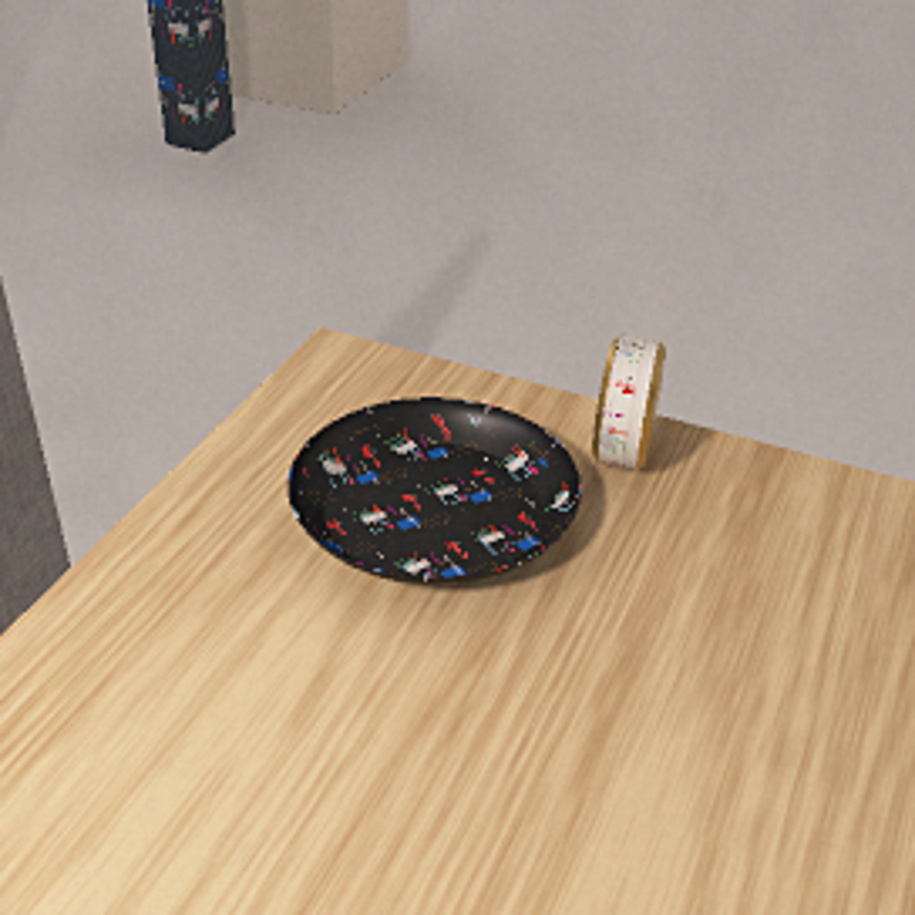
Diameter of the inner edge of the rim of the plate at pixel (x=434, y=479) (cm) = 18
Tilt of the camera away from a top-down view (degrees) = 53
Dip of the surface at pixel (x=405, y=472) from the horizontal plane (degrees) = 0
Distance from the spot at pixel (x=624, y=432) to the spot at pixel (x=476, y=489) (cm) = 10
